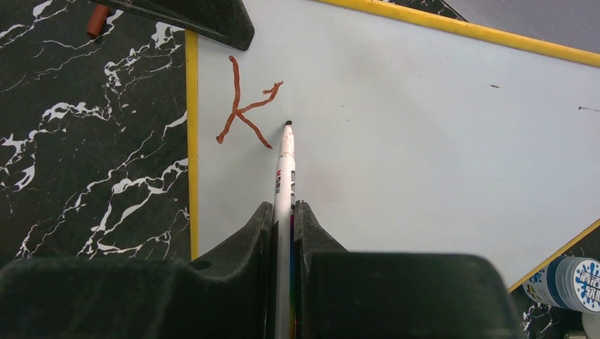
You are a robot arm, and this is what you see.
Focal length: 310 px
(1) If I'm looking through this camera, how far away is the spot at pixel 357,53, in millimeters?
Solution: around 164 millimeters
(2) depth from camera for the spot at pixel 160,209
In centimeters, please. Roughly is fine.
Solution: around 33 centimeters
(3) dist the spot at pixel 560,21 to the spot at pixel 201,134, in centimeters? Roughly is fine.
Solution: around 54 centimeters
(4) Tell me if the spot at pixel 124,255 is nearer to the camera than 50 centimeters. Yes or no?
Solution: yes
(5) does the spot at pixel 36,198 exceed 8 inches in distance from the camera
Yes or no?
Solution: yes
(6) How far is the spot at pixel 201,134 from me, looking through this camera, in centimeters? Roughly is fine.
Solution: around 19 centimeters
